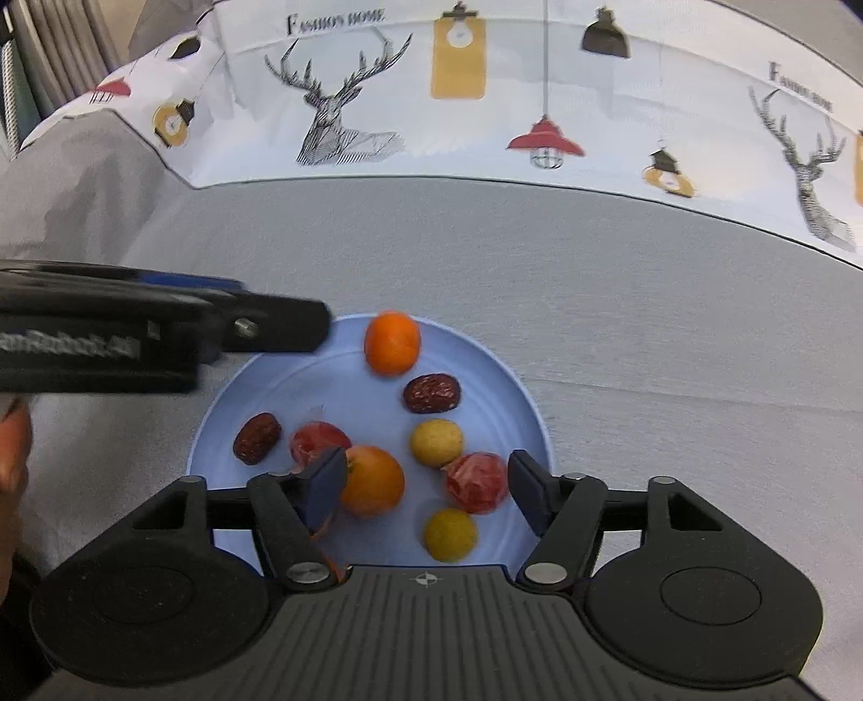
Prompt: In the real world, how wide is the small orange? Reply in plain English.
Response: The breadth of the small orange is about 1.3 inches.

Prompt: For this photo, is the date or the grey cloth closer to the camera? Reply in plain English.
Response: Of the date and the grey cloth, the camera is closer to the date.

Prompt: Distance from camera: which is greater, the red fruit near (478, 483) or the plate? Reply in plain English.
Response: In terms of distance to the camera, between the red fruit near (478, 483) and the plate the larger belongs to the plate.

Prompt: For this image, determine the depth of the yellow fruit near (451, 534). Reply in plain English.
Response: The camera is separated from the yellow fruit near (451, 534) by 7.0 inches.

